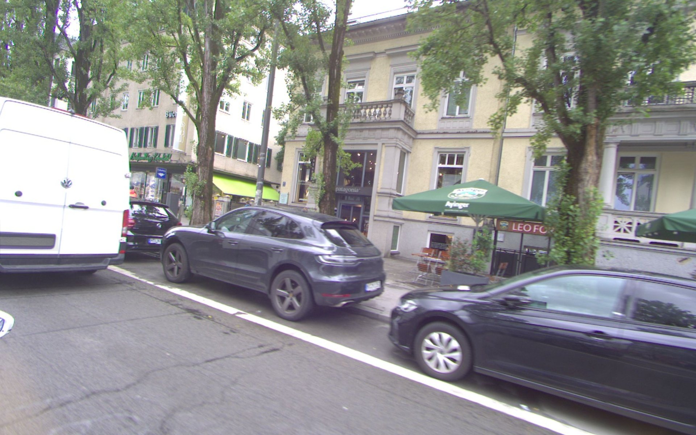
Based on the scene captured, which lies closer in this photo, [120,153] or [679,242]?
[120,153]

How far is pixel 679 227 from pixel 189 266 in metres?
8.93

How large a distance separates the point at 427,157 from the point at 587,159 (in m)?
9.09

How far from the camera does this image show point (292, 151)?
809 inches

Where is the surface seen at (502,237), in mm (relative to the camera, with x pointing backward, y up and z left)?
(-14351, -391, -6138)

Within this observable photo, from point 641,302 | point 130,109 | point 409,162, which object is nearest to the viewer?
point 641,302

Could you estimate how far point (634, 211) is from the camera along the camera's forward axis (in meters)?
12.4

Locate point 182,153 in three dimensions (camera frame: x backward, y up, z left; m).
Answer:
(-25.76, 5.10, 12.00)

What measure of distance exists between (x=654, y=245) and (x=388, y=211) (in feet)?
28.8

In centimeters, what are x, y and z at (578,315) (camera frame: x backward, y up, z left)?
(-338, -81, -216)

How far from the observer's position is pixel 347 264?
5.13 meters

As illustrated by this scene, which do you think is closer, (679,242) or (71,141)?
(71,141)

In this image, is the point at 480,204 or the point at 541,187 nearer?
the point at 480,204

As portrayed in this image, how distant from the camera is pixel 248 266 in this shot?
582 centimetres

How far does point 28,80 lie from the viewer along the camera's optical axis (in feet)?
63.1

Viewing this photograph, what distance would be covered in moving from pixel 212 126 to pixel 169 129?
49.0ft

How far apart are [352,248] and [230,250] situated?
2145mm

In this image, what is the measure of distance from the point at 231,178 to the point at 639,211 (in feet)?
80.6

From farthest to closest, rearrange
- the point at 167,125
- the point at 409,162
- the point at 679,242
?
the point at 167,125, the point at 409,162, the point at 679,242

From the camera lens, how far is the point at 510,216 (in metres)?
7.77

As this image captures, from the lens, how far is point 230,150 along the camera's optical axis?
2797cm

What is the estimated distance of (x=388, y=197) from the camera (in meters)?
15.3

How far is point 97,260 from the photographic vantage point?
5542mm
